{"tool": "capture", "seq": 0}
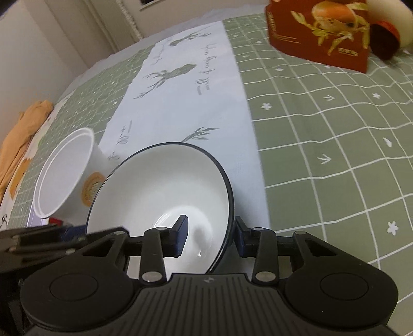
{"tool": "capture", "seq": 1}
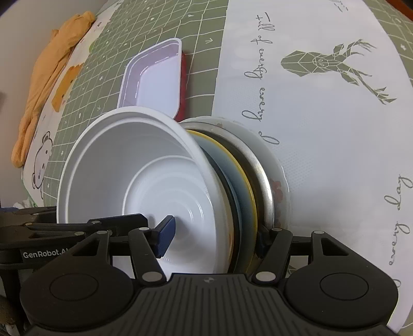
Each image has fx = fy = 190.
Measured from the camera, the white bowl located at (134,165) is 145 mm away.
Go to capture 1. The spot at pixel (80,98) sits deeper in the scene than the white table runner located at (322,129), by 246 mm.
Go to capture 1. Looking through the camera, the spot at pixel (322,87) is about 189 mm away.
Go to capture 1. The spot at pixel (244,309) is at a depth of 41 mm.
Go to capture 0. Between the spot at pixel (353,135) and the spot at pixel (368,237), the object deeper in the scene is the spot at pixel (353,135).
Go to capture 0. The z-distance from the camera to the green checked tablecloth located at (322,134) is 201 mm.
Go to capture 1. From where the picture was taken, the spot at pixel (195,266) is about 136 mm away.
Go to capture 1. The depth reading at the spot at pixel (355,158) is 162 mm.
